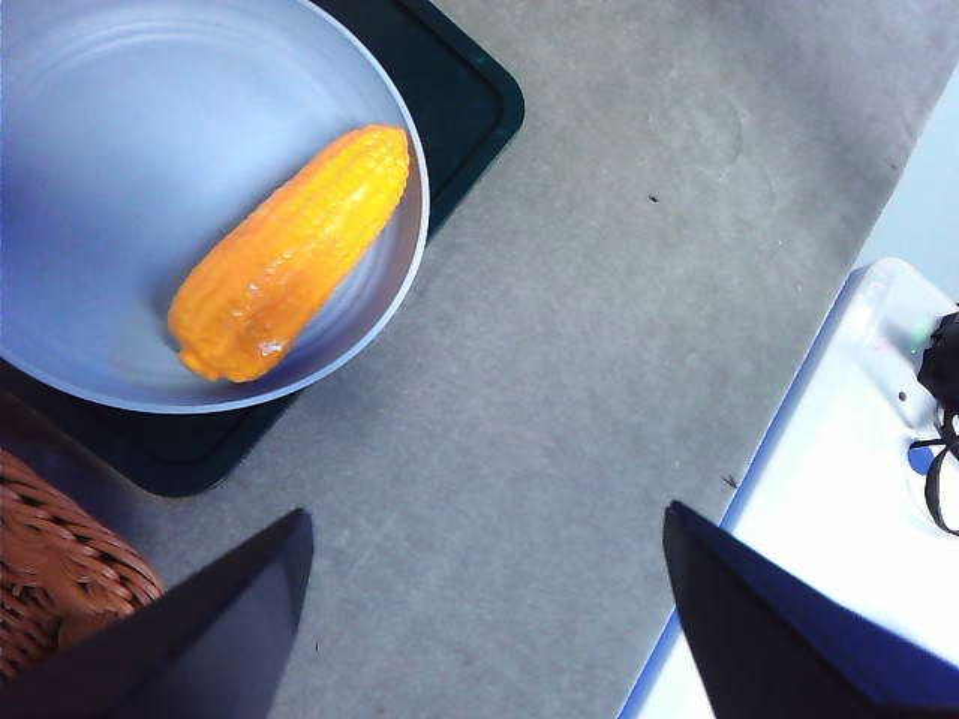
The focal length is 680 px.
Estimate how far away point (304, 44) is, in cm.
32.5
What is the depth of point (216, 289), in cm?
26.7
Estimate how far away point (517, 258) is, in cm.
36.0
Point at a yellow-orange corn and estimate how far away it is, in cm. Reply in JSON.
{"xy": [244, 303], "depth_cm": 26.8}
